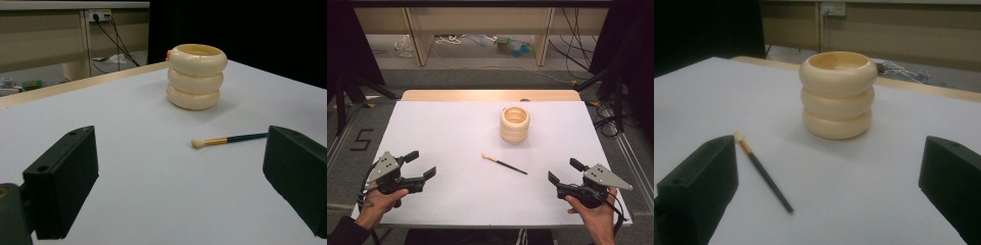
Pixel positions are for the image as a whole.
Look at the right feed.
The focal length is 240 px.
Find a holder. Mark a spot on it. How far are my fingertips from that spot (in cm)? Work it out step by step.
Where the fingertips would meet: pixel (825, 145), depth ≈ 11.2 cm
Holder: pixel (837, 95), depth ≈ 29.1 cm
Forward = object depth - fingertip depth = 29.1 - 11.2 = 17.9 cm
Right of the fingertips ≈ 3.0 cm
Down from the fingertips ≈ -5.0 cm
Total distance = sqrt(forward^2 + right^2 + down^2) = sqrt(17.9^2 + 3.0^2 + (-5.0)^2) = 18.8 cm
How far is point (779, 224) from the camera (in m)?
0.227
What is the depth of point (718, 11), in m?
1.212
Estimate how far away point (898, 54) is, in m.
1.583
